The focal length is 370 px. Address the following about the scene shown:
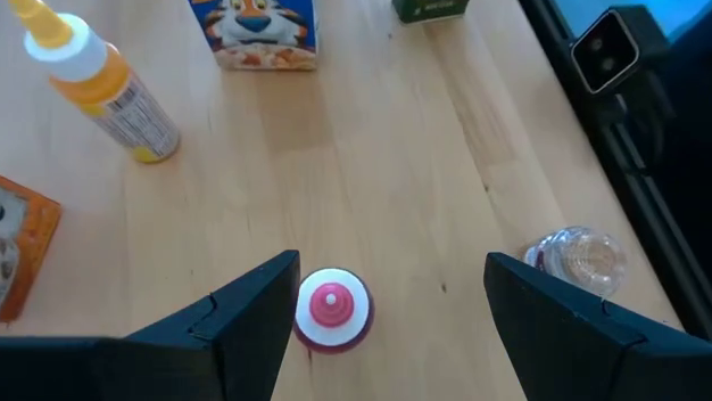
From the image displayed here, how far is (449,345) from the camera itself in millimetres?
218

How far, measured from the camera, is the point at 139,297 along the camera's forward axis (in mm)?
217

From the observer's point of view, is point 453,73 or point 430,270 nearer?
point 430,270

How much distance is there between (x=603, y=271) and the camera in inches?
7.03

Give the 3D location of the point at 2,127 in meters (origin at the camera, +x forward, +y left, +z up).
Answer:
(0.250, 0.241, 0.050)

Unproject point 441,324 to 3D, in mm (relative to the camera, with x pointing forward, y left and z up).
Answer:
(222, -52, -75)

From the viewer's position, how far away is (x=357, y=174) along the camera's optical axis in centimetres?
25.3

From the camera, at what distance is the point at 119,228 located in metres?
0.231

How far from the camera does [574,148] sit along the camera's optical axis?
27.2 cm

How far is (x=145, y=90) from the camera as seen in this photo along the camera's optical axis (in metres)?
0.209

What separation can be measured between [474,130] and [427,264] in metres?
0.108

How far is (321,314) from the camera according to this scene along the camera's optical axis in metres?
0.126

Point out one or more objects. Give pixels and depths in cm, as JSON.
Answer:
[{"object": "pink-capped bottle", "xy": [330, 311], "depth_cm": 12.6}]

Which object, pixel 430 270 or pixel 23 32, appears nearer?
pixel 430 270

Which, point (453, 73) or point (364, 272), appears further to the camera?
point (453, 73)

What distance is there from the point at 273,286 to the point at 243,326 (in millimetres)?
15

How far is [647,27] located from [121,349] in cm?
32.1

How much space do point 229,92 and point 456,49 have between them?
181 millimetres
